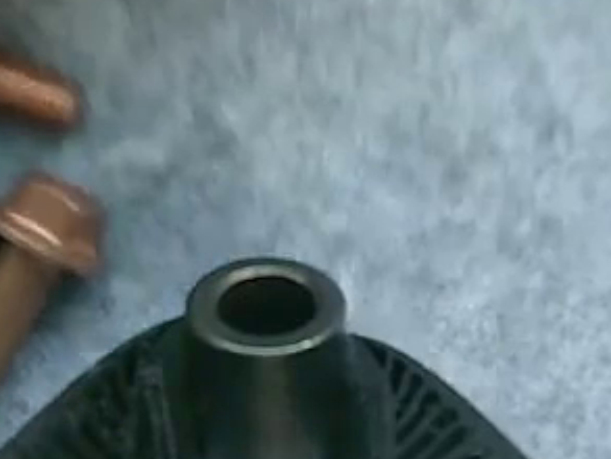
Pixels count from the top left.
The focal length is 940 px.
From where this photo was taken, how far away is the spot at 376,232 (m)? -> 0.153 metres or so.
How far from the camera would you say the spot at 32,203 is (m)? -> Approximately 0.142 metres.
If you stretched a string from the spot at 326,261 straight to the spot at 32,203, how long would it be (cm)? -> Straight line: 4.6 centimetres.
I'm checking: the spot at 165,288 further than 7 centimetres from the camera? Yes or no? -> yes
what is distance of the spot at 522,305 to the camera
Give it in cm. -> 15.0 centimetres or so.
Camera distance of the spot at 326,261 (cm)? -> Maybe 15.4 centimetres.
